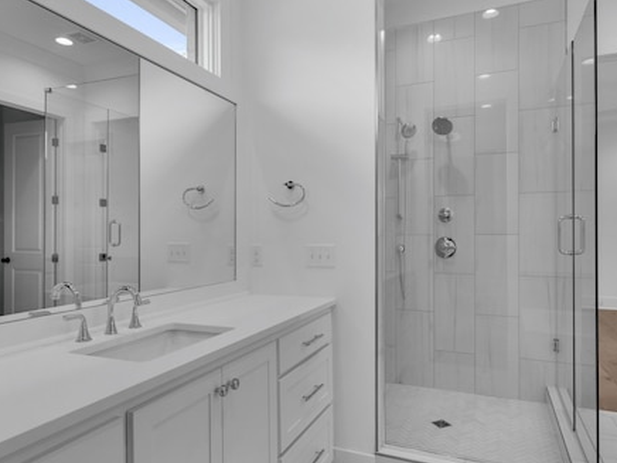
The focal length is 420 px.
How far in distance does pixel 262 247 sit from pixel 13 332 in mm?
1275

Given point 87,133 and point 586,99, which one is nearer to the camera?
point 87,133

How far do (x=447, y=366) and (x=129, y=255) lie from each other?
6.02 ft

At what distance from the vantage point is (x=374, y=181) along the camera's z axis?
6.94 feet

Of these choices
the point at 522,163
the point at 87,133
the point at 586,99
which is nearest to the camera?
the point at 87,133

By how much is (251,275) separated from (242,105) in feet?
3.20

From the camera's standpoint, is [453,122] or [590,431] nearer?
[590,431]

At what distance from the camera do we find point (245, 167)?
2416 millimetres

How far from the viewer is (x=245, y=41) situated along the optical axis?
2474 millimetres

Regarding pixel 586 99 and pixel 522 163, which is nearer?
pixel 586 99

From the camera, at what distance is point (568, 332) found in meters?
2.16

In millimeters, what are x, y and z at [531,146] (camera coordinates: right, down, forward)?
(1253, -474, 2279)

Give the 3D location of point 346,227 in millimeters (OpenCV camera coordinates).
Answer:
(203, -20, 2181)

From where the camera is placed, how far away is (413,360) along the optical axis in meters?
2.41

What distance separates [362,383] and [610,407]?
79.5 inches

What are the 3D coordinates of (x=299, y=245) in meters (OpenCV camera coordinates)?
(-0.04, 0.08, 2.29)

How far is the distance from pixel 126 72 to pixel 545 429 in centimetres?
263

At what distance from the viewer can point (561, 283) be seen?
217 cm

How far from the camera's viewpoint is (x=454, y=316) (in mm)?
2408

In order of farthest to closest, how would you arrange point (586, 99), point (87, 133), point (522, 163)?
point (522, 163) → point (586, 99) → point (87, 133)

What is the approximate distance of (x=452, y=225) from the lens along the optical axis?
7.83ft

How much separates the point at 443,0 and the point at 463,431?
299cm

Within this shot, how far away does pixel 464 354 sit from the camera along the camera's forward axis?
239cm
